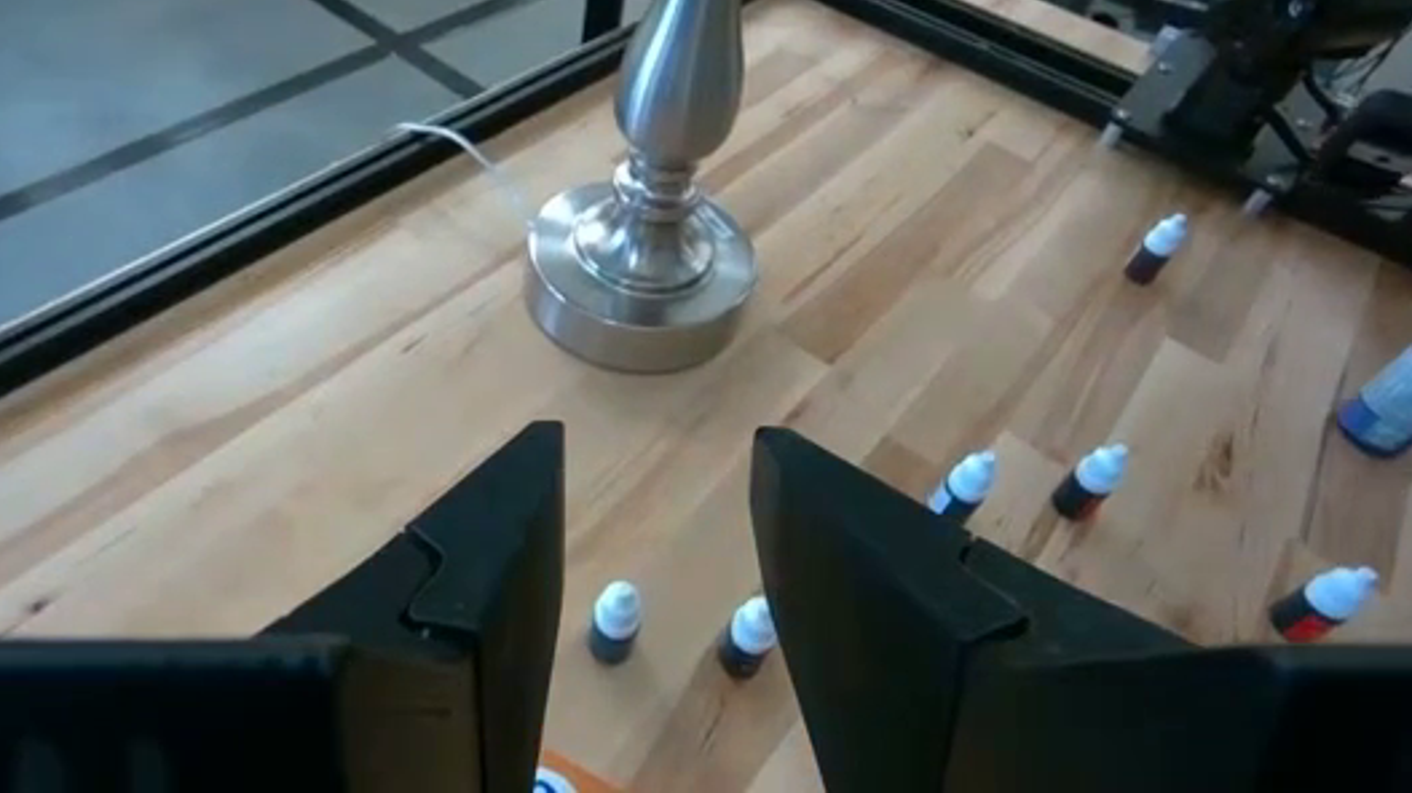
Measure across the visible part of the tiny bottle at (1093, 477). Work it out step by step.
True size: about 4.7 cm
Endpoints: (1061, 515), (1123, 444)
Apparent size = sqrt((1123 - 1061)^2 + (515 - 444)^2) = 94 px
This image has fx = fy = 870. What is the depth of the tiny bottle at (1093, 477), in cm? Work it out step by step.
Distance = focal length * true size / apparent size = 870 * 4.7 / 94 = 43.5 cm
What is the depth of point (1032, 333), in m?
0.524
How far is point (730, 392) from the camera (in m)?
0.468
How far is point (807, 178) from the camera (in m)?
0.612
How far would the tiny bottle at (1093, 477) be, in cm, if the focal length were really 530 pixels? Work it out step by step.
Distance = focal length * true size / apparent size = 530 * 4.7 / 94 = 26.5 cm
